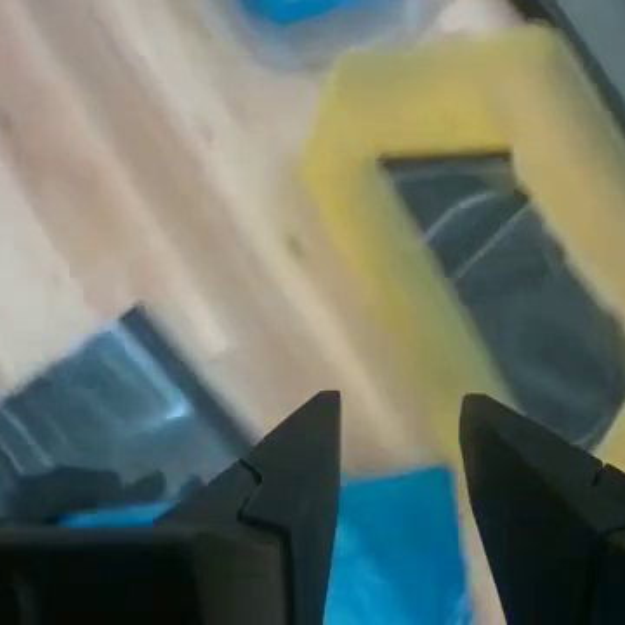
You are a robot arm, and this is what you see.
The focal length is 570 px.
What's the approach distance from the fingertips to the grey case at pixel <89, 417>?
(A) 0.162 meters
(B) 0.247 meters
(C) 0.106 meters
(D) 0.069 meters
C

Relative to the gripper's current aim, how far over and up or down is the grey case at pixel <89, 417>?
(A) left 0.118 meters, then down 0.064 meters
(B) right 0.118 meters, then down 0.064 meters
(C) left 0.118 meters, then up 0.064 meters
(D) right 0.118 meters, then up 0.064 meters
A

